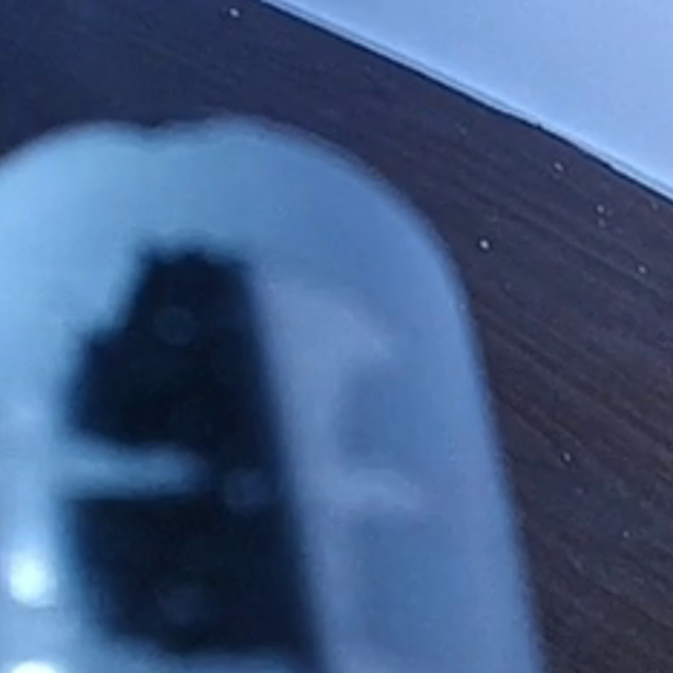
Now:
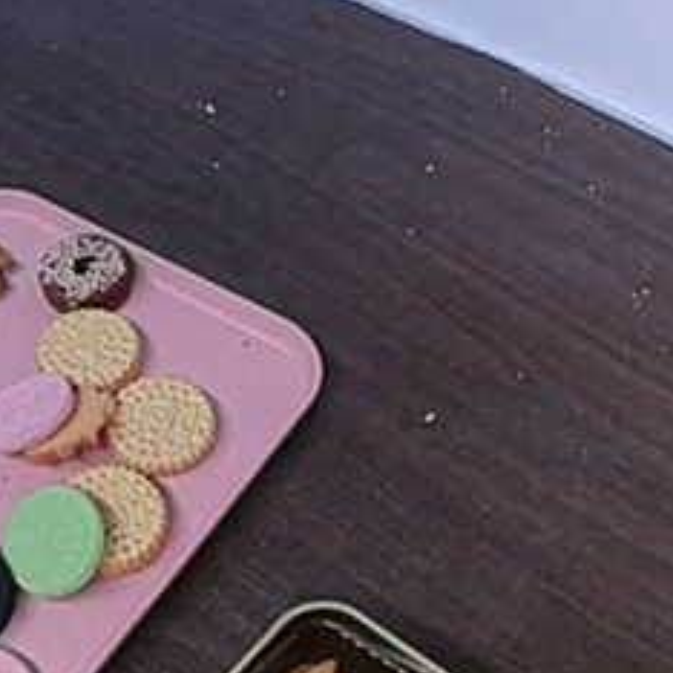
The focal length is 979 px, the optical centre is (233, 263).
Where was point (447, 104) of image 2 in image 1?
[503, 179]
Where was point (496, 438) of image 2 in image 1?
[540, 520]
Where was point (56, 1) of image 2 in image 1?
[117, 56]
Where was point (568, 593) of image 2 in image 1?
out of view
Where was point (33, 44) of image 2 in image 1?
[93, 99]
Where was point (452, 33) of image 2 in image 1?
[509, 104]
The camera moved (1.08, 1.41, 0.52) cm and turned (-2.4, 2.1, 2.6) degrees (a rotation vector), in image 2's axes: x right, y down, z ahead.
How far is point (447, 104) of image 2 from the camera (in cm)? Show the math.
Match in image 1: (503, 179)
Lens distortion: too large to triangulate
Estimated depth: about 60.4 cm
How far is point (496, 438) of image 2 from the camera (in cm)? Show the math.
Match in image 1: (540, 520)
Lens distortion: too large to triangulate
Estimated depth: about 42.2 cm
